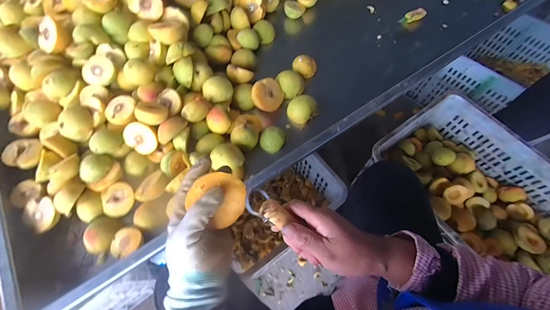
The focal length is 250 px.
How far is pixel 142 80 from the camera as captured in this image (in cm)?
52.0

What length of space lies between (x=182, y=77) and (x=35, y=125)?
1.082ft

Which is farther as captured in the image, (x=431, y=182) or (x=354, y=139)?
(x=354, y=139)

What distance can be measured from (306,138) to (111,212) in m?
0.420

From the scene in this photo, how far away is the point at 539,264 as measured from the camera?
0.622 metres

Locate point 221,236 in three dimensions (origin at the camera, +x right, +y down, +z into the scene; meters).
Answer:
(-0.061, 0.094, 0.287)

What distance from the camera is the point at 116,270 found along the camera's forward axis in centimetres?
39.5

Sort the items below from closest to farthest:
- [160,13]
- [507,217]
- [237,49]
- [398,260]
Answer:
[398,260]
[160,13]
[237,49]
[507,217]

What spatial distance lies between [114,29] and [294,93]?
42.2 centimetres

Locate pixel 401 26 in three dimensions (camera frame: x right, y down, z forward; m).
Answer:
(0.365, -0.371, 0.720)

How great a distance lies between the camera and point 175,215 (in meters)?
0.283

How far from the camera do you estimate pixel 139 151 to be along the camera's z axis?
50.8 centimetres

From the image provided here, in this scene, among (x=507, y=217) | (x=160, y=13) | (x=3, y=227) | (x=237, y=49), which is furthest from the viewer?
(x=507, y=217)

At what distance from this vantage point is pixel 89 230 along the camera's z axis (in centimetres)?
44.9

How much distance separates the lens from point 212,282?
260 millimetres

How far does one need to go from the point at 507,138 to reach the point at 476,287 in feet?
2.102

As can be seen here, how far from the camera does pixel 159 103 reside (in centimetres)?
51.7

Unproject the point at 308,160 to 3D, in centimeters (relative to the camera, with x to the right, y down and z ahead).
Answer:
(9.7, 1.6, 71.7)

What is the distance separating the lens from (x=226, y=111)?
1.741 ft

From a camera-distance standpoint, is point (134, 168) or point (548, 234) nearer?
point (134, 168)

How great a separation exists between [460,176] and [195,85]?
788mm

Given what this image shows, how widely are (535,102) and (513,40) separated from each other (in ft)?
1.336

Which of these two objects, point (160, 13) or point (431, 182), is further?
point (431, 182)
